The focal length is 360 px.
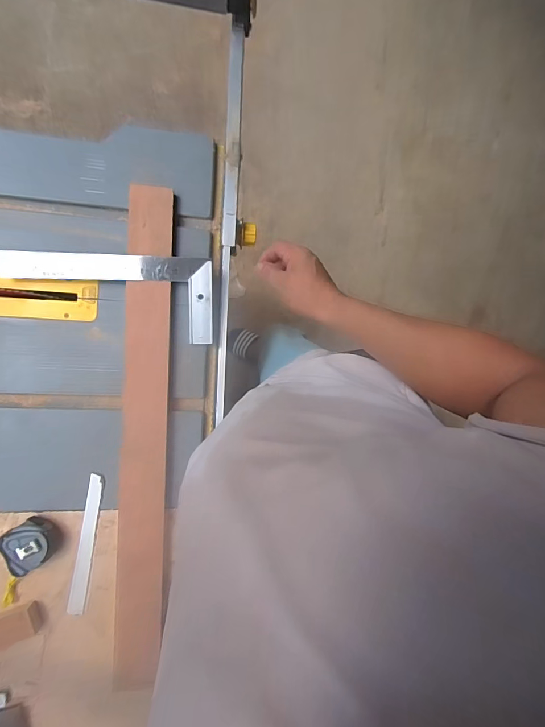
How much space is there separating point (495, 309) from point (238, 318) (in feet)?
3.51

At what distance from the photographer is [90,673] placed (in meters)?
0.55

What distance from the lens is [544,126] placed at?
155.6cm

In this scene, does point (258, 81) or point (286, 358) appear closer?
point (286, 358)

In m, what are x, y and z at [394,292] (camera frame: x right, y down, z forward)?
(0.499, -0.290, 1.460)

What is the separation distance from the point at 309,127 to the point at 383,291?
0.69 metres

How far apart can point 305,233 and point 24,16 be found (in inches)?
53.58

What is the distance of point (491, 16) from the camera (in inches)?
59.04

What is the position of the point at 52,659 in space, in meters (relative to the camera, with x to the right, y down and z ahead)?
(-0.335, 0.450, 0.542)

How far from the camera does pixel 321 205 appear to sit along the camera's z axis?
1.45 metres

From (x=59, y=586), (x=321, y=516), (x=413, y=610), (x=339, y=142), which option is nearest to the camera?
(x=413, y=610)

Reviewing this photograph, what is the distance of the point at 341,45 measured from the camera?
141.3 centimetres

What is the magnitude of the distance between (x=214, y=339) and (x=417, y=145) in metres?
1.38

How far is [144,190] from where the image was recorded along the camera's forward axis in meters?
0.56

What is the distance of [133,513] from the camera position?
541mm

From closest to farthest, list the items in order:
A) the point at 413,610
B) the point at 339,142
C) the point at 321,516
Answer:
the point at 413,610
the point at 321,516
the point at 339,142

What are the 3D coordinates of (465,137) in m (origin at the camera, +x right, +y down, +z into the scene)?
(0.803, -0.943, 1.488)

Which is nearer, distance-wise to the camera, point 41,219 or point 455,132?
point 41,219

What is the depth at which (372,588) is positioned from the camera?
0.17m

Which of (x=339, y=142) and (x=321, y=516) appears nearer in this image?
(x=321, y=516)

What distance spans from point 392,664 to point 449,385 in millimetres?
314

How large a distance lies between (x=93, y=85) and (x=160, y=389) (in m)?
1.52

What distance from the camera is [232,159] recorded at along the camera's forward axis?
0.61 m
